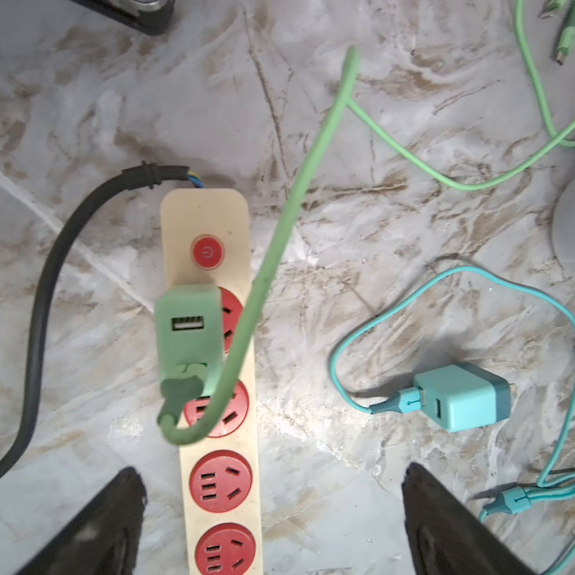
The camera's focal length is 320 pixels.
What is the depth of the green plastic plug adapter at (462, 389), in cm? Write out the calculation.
Physical span ≈ 4.2 cm
Edge pixels: (457, 364), (470, 427)
Apparent span = sqrt((470 - 457)^2 + (427 - 364)^2) = 64 px
Distance = focal length * physical span / apparent span = 320 * 4.2 / 64 = 21.0 cm
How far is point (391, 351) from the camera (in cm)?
23.3
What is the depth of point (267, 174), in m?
0.200
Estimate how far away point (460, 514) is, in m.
0.072
